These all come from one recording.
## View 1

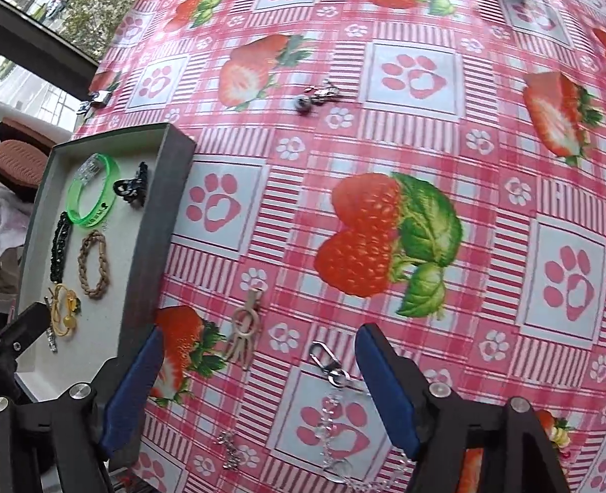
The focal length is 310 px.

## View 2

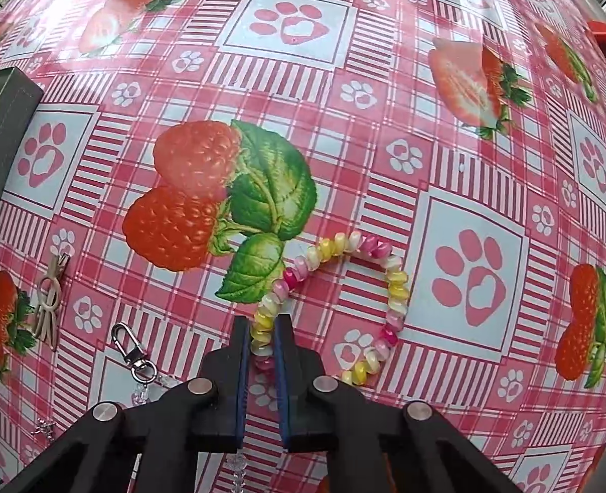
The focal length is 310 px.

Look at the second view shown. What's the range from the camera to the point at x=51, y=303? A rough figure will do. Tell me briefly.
Around 0.12 m.
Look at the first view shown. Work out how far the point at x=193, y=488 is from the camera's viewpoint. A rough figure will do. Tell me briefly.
It's roughly 0.18 m from the lens.
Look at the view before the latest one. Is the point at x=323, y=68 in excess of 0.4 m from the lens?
no
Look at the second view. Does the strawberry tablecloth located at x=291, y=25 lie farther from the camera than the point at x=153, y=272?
yes
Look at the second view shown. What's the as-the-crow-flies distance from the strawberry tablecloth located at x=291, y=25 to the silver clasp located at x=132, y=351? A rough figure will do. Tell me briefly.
Somewhere around 0.20 m.
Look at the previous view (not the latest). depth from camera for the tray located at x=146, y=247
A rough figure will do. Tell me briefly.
That's 0.20 m.
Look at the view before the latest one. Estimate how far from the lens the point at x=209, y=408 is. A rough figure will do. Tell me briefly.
It's about 0.19 m away.
